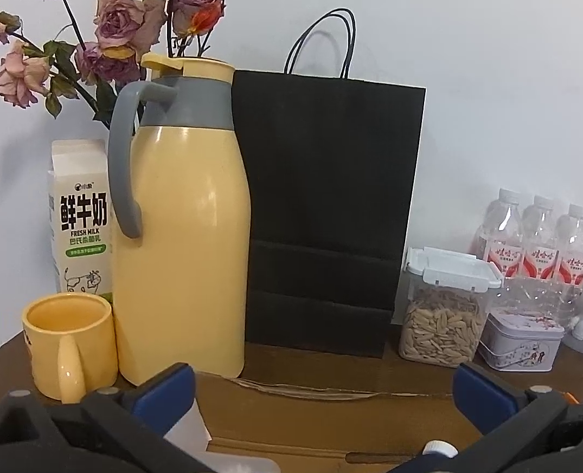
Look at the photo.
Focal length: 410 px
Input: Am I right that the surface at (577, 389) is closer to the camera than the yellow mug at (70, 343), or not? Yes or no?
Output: No
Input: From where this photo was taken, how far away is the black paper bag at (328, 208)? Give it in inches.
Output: The depth is 18.3 in.
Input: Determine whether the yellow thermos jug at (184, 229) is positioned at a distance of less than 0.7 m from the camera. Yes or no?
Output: Yes
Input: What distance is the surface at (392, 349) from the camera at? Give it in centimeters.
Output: Approximately 50.4 cm.
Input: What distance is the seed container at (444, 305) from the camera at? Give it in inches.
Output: About 17.7 in.
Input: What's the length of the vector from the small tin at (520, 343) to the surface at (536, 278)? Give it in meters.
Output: Somewhere around 0.117 m.
